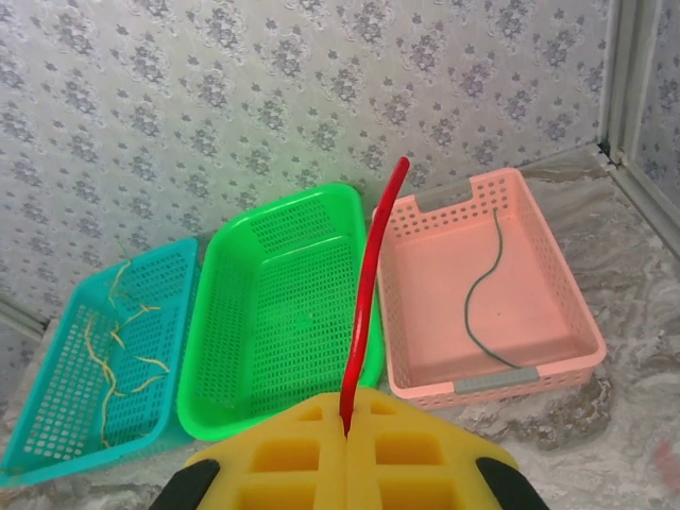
Figure out whether the pink perforated plastic basket at [436, 298] or the surface at [232, 446] is nearer the camera. The surface at [232, 446].
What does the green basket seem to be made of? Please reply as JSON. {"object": "green basket", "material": "plastic"}
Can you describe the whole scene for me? Three baskets, coloured turquoise, green and pink, sit side by side on a marbled surface against a wall with a floral pattern. The turquoise one holds some pale yellowish strands, the green one is empty, and the pink one has a single dark greenish strand in it. In the foreground, a yellow gripper is holding a red strand upright.
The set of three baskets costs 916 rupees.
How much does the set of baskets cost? The set of baskets costs 916 rupees.
Need to know the nearer one: the surface at [296, 242] or the surface at [640, 441]. The surface at [640, 441].
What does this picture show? A yellow gripper holds a thin red strand in front of three colourful plastic baskets on a marbled surface.
